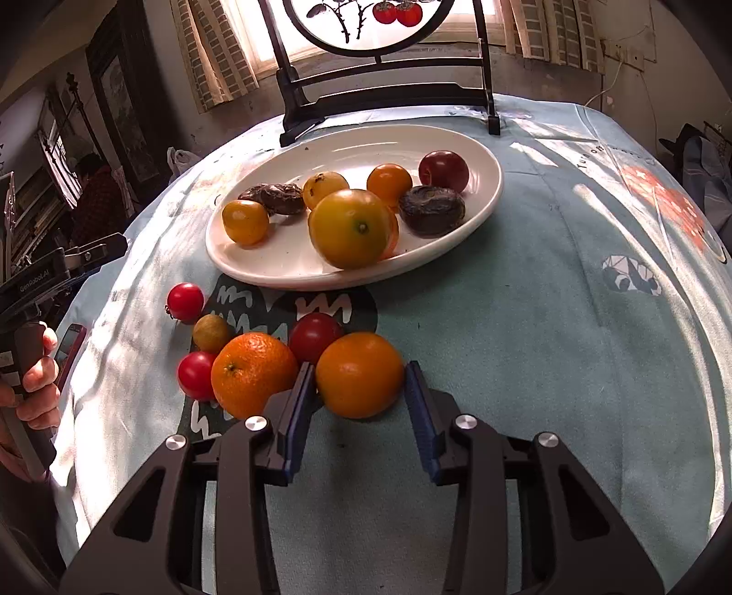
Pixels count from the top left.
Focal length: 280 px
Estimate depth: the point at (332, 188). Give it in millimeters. 205 millimeters
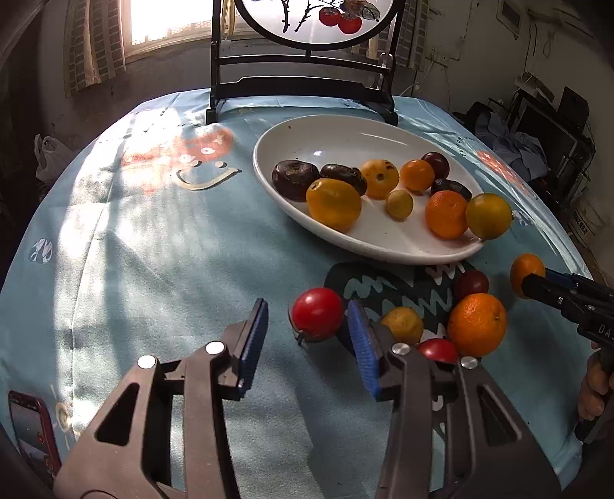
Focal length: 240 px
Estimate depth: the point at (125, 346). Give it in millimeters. 108 millimeters
